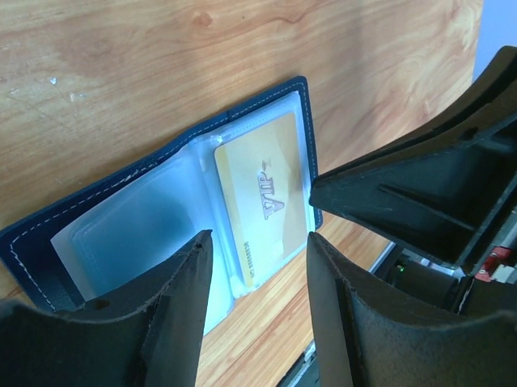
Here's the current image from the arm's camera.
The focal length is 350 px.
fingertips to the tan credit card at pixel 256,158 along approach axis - 4.2 centimetres
